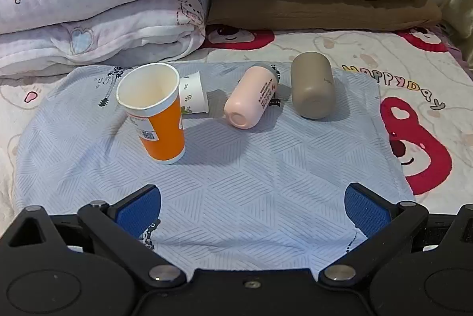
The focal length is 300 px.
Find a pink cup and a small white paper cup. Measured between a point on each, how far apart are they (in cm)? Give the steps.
Pink cup: at (251, 99), depth ≈ 46.0 cm
Small white paper cup: at (194, 95), depth ≈ 46.8 cm
Offset across the image ≈ 9.3 cm
Depth offset = 46.8 - 46.0 = 0.8 cm
Distance = √(offset across the image² + depth offset²) = √(9.3² + 0.8²) = 9.3 cm
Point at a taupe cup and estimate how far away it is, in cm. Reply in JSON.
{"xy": [311, 85], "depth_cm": 46.9}
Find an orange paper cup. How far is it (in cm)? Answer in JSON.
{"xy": [158, 112], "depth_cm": 34.7}
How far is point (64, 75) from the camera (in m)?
0.613
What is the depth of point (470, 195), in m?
0.411
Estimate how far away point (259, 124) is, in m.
0.493
